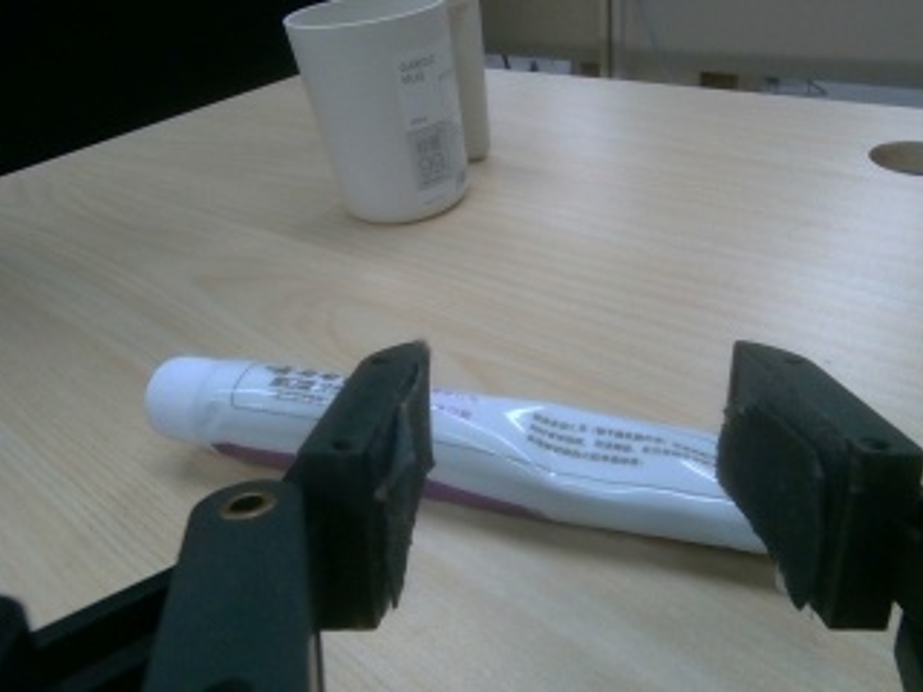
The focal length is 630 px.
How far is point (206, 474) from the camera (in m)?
0.199
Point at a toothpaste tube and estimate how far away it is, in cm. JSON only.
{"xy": [555, 462], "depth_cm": 16.2}
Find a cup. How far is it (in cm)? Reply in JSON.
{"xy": [370, 44], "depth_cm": 26.9}
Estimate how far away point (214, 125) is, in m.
0.503
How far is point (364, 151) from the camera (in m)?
0.301
